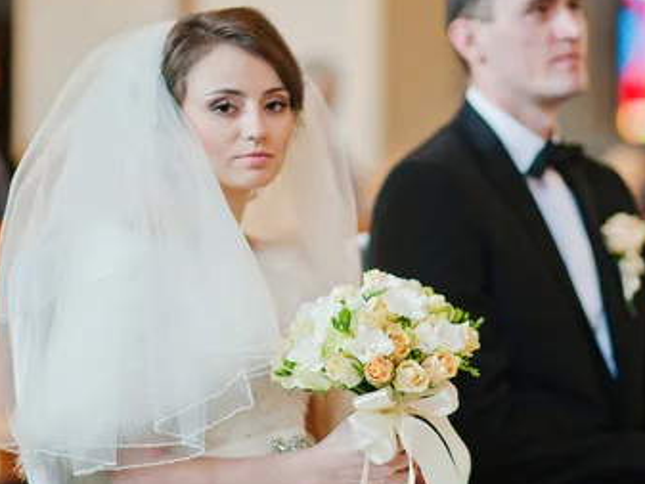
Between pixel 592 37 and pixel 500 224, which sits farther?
pixel 592 37

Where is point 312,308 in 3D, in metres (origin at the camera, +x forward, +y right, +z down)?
(2.25, -0.01, 0.10)

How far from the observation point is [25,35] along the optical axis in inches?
305

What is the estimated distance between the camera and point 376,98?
7903mm

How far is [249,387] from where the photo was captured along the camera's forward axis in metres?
2.40

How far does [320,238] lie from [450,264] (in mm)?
308

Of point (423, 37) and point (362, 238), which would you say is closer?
point (362, 238)

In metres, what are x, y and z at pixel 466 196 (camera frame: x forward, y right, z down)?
(2.98, 0.29, -0.09)

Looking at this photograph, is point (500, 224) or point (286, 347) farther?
point (500, 224)

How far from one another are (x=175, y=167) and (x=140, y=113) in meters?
0.11

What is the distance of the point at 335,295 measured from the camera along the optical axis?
2.23 meters

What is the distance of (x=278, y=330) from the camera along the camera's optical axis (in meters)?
2.45

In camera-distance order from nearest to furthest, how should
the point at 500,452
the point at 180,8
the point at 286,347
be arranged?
1. the point at 286,347
2. the point at 500,452
3. the point at 180,8

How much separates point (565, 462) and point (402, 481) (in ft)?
1.89

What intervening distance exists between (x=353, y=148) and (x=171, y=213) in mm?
5518

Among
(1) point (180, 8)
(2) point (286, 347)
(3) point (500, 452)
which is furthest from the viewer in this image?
(1) point (180, 8)

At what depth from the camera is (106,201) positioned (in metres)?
2.46

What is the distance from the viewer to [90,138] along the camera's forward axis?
2511 mm

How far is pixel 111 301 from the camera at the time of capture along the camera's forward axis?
7.73 feet

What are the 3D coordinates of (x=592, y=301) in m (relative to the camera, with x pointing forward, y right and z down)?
(3.12, 0.57, 0.13)

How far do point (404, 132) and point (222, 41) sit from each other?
5.57 m

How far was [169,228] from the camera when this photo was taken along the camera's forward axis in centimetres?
245

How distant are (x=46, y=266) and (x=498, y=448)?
0.96 meters
